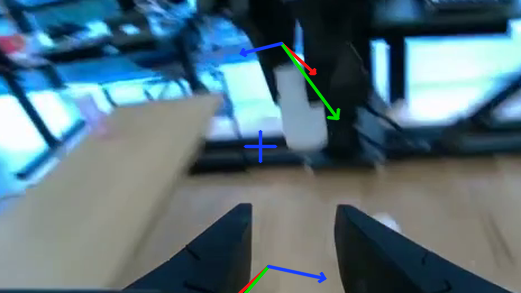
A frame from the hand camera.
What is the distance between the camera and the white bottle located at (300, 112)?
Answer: 0.3 metres
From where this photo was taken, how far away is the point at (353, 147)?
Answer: 0.6 metres
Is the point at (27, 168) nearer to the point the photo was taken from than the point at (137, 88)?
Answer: Yes
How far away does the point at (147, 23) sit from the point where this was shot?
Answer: 2.0 metres
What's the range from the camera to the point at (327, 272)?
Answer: 0.4 metres
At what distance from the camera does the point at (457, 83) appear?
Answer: 2.3 metres
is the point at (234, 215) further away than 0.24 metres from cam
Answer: No
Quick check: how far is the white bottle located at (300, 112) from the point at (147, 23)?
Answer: 1.9 metres
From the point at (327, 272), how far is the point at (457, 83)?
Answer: 2.3 metres
